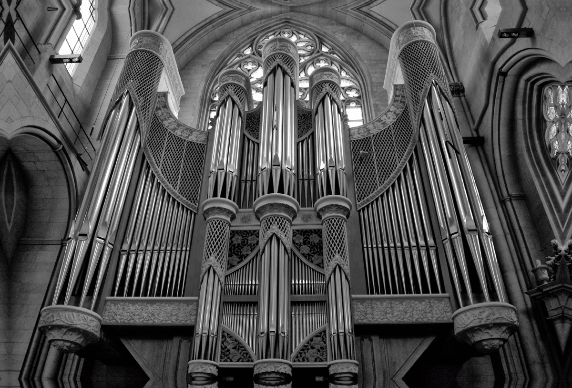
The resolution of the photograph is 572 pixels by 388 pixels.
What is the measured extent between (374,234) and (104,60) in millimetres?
8195

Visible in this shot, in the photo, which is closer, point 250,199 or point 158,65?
point 250,199

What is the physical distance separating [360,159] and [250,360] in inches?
158

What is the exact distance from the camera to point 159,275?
765 cm

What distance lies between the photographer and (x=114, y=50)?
13.0m

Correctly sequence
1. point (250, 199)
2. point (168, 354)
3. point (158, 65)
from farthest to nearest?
point (158, 65), point (250, 199), point (168, 354)

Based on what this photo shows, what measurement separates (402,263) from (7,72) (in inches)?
252

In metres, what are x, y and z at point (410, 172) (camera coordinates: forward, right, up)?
(8.53, 1.99, 0.34)

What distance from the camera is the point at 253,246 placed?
781 centimetres

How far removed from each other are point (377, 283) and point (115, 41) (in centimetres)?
930

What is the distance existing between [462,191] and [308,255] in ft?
7.77

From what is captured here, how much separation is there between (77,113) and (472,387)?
9.01 metres

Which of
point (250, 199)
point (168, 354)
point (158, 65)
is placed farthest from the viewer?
point (158, 65)

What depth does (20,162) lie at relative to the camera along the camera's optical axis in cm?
926

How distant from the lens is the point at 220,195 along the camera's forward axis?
8062 millimetres

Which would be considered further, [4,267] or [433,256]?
[4,267]

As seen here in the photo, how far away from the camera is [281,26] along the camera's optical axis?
49.9ft

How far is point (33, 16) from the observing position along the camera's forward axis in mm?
9898

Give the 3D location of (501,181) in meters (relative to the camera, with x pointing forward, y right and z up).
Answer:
(9.27, 3.75, 0.22)

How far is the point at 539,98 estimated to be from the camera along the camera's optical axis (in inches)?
360

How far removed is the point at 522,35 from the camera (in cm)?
864

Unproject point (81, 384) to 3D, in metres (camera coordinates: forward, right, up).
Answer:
(7.98, -3.07, -2.86)

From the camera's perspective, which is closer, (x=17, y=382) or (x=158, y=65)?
(x=17, y=382)
